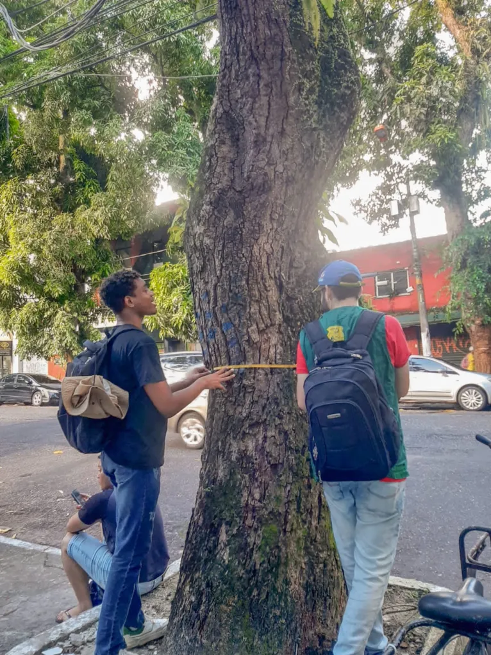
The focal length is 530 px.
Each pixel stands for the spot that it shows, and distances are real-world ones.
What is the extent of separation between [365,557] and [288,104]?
2224 mm

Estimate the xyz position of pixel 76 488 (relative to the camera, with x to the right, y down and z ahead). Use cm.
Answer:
(-231, 220, 724)

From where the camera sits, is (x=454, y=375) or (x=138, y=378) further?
(x=454, y=375)

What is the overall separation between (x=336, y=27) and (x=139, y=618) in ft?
11.1

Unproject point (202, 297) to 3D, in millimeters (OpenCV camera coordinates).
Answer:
(-227, -162, 2826)

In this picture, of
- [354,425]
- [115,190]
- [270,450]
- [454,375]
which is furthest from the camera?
[115,190]

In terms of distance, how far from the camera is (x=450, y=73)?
14.3 metres

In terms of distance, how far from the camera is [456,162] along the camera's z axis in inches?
590

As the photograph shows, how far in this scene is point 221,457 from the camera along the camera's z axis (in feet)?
8.78

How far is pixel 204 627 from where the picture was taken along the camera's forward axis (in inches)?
99.0

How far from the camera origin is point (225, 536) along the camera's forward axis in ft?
8.46

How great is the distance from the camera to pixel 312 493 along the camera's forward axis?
2.66 metres

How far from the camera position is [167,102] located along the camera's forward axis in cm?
1429

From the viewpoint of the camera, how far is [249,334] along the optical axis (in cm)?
271

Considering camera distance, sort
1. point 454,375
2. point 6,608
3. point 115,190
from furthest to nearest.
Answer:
point 115,190 → point 454,375 → point 6,608

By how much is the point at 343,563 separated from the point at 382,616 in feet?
2.77

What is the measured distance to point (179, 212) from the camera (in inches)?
145

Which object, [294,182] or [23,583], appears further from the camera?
[23,583]

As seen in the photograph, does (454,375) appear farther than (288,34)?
Yes

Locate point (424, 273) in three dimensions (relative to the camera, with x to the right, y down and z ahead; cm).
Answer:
(701, -213, 2080)

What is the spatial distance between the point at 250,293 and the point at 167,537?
3.36 m

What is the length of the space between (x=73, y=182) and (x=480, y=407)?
14150 mm

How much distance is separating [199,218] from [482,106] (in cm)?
1457
